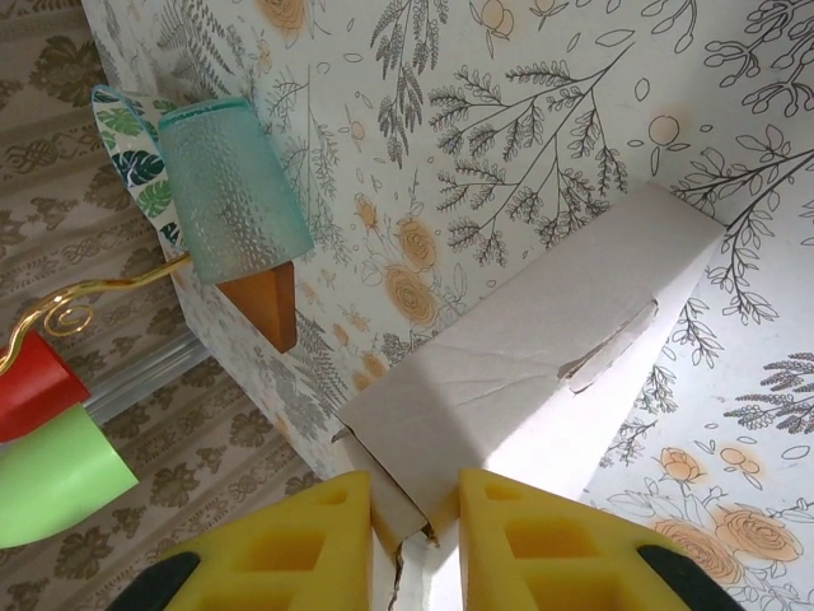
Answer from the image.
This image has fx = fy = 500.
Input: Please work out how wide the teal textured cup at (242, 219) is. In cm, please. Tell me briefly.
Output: About 6.6 cm, judging by the image.
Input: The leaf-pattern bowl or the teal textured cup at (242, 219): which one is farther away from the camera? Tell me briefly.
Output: Looks like the leaf-pattern bowl.
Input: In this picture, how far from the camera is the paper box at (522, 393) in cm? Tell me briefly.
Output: Around 11.2 cm.
